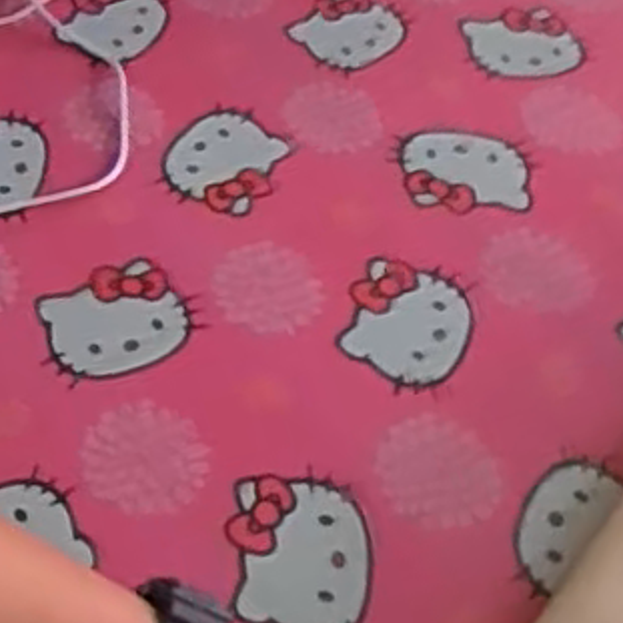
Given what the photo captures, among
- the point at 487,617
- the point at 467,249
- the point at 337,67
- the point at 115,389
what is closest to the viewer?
the point at 487,617

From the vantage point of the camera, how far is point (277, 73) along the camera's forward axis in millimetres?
845

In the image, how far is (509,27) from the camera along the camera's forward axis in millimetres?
900

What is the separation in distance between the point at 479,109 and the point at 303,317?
21.9cm

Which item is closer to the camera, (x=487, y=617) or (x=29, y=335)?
(x=487, y=617)

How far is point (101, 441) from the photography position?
0.663 metres

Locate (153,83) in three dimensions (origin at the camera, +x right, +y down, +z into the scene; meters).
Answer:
(-0.106, -0.153, 0.833)

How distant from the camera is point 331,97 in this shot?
2.750 ft

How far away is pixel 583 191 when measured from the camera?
0.801 m

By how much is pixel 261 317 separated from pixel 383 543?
0.490 ft

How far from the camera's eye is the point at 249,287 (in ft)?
2.396

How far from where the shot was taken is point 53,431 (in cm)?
66.3

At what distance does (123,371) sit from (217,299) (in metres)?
0.071

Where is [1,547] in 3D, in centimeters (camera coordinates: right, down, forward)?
(-11.0, 8.3, 44.8)

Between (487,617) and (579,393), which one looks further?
(579,393)

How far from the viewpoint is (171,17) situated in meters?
0.876

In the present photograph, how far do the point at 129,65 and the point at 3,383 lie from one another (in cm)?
26.3

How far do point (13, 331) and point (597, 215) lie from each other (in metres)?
0.363

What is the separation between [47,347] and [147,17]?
0.290 m

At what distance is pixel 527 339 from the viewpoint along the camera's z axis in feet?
2.397

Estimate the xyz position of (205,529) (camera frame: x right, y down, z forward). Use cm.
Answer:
(-5.3, 10.9, 63.9)

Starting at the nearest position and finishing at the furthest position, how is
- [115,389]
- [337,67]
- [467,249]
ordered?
[115,389], [467,249], [337,67]

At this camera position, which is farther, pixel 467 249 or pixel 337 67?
pixel 337 67
